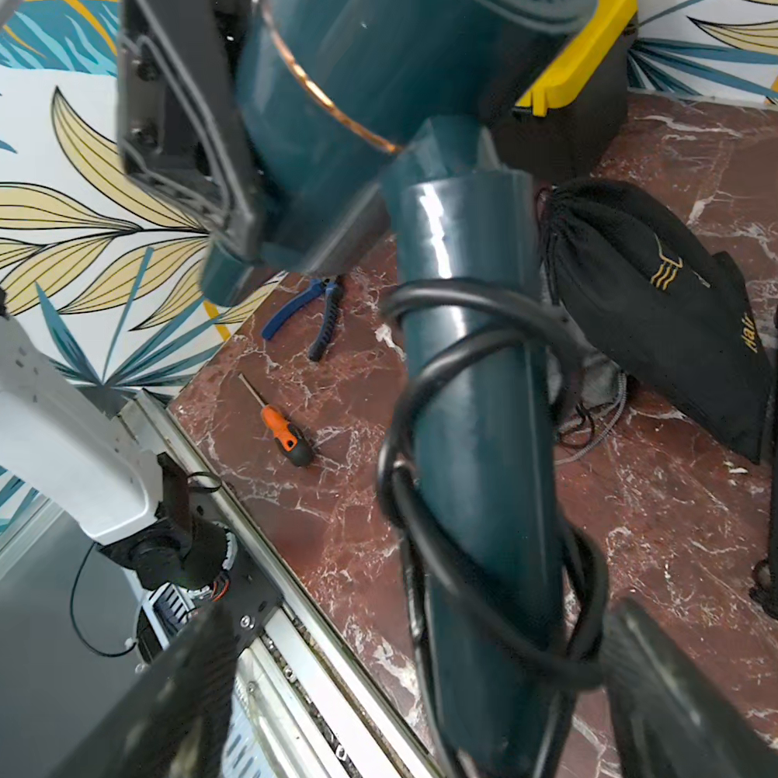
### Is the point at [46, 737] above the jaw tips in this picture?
No.

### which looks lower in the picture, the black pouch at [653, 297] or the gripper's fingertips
The gripper's fingertips are lower in the picture.

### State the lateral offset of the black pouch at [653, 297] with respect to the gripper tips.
Close to 177 mm right.

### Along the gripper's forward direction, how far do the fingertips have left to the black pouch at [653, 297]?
Approx. 302 mm.

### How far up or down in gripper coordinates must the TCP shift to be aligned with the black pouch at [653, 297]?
Move the gripper 70 mm down.

